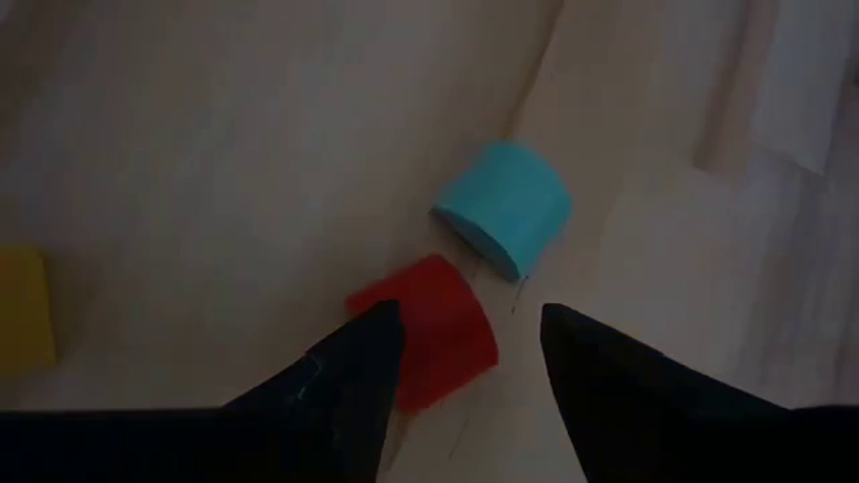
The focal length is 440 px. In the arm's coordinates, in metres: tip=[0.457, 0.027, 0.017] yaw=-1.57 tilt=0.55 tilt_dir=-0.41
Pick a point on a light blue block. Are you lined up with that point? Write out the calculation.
Light blue block: at (505, 205)
Where the gripper would land: (469, 318)
Gap right in the image ≈ 0.011 m
Gap up in the image ≈ 0.031 m
Image right, in the arm's axes = (cos(yaw), sin(yaw)) = (cos(-1.57), sin(-1.57)) = (0.001, -1.000)
Image up, in the arm's axes = (-sin(yaw), cos(yaw)) = (1.000, 0.001)
Move = gap right * image right + gap up * image up = 0.011 * (0.001, -1.000) + 0.031 * (1.000, 0.001) = (0.031, -0.011) m
Target = tip + move = (0.457, 0.027) + (0.031, -0.011) = (0.488, 0.016) m
Distance to move = sqrt(0.031^2 + (-0.011)^2) = 0.033 m
Lined up (within 0.02 m)? 0.033 >= 0.02, so no
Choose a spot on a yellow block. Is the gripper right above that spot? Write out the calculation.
Yellow block: at (28, 354)
Where the gripper would land: (469, 318)
Gap right in the image ≈ -0.105 m
Gap up in the image ≈ -0.008 m
Image right, in the arm's axes = (cos(yaw), sin(yaw)) = (cos(-1.57), sin(-1.57)) = (0.001, -1.000)
Image up, in the arm's axes = (-sin(yaw), cos(yaw)) = (1.000, 0.001)
Move = gap right * image right + gap up * image up = -0.105 * (0.001, -1.000) + (-0.008) * (1.000, 0.001) = (-0.008, 0.105) m
Target = tip + move = (0.457, 0.027) + (-0.008, 0.105) = (0.449, 0.132) m
Distance to move = sqrt((-0.008)^2 + 0.105^2) = 0.105 m
Lined up (within 0.02 m)? 0.105 >= 0.02, so no
